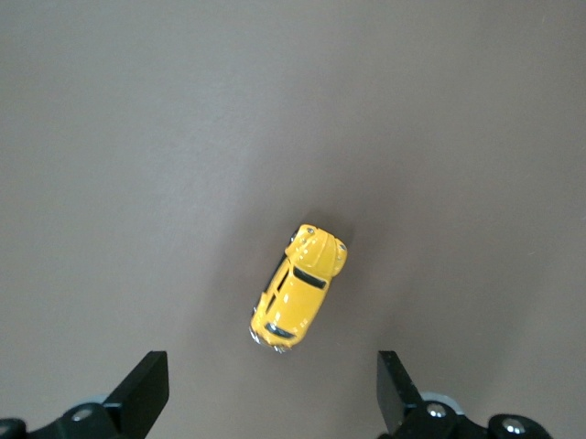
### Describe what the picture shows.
A small yellow toy car sits on a plain grey surface, seen from above between two black gripper fingers.

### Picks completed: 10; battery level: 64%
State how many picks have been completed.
10 picks have been completed.

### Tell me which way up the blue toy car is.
The toy car is yellow, and it's upright.

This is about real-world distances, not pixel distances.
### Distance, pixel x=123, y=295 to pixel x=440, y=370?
distance from pixel x=123, y=295 to pixel x=440, y=370 is roughly 11.6 inches

